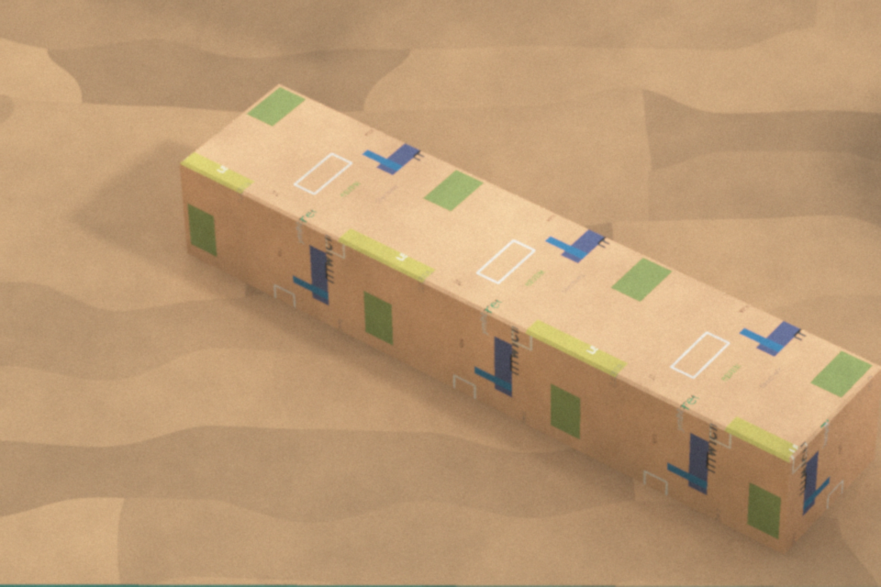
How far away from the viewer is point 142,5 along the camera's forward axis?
1109 millimetres

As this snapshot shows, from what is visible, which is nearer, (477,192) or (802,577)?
(802,577)

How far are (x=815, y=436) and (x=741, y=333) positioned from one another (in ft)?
0.137

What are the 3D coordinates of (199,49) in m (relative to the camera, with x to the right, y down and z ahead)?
(-0.073, -0.074, 1.092)

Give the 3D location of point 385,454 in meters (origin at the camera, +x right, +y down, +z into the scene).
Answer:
(-0.015, 0.043, 0.958)

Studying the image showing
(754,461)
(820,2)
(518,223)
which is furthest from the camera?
(820,2)

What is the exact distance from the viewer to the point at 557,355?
0.940 m

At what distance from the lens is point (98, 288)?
3.316ft

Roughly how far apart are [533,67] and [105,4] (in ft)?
0.446

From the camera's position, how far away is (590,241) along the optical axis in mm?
968

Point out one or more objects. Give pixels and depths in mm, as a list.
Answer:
- box (535, 315): 947 mm

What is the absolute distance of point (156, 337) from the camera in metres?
0.995

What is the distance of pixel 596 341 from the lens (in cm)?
93.9

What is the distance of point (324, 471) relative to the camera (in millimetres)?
954

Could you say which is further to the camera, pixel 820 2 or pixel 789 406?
pixel 820 2

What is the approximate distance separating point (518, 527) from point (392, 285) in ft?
0.255

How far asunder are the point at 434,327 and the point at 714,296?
0.076m

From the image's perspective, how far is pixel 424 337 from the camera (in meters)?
0.972
